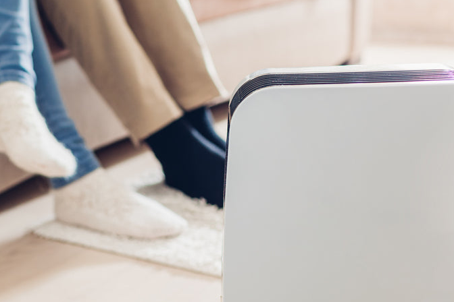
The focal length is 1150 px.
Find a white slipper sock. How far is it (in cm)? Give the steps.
Location: (114, 209)
Edges: (55, 192), (185, 227)
Span in the image = √((185 − 55)² + (227 − 192)²) = 135 px
Real span ≈ 25.9 cm
Distance from the camera = focal length × real span / span in the image = 1150 × 25.9 / 135 = 220.6 cm
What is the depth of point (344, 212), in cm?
143.6
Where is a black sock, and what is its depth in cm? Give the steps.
Location: (190, 161)
Edges: (161, 129), (223, 201)
Span in the image = √((223 − 161)² + (201 − 129)²) = 95 px
Real span ≈ 18.8 cm
Distance from the camera = focal length × real span / span in the image = 1150 × 18.8 / 95 = 227.6 cm
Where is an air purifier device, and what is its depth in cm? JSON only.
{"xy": [358, 261], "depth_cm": 144.9}
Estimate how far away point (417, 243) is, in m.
1.437
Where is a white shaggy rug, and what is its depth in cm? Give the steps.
Location: (158, 250)
Edges: (34, 232), (221, 235)
Span in the image = √((221 − 34)² + (235 − 232)²) = 187 px
Real span ≈ 35.0 cm
Distance from the camera = focal length × real span / span in the image = 1150 × 35.0 / 187 = 215.2 cm
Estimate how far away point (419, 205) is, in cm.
142.7
